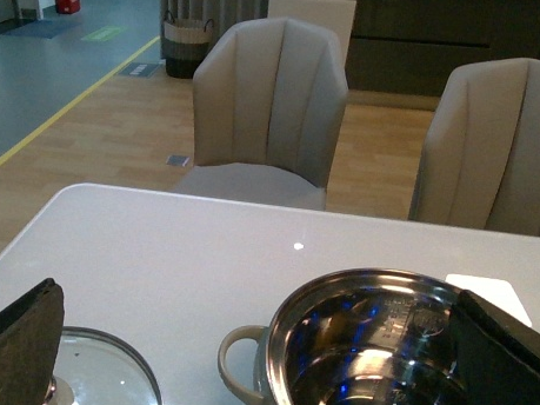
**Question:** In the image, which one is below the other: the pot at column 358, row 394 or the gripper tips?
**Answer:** the pot at column 358, row 394

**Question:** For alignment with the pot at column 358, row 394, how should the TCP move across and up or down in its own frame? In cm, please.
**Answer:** right by 12.8 and down by 30.5

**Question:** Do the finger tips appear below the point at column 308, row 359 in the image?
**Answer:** no

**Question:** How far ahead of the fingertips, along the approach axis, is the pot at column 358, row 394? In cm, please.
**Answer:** 21.0

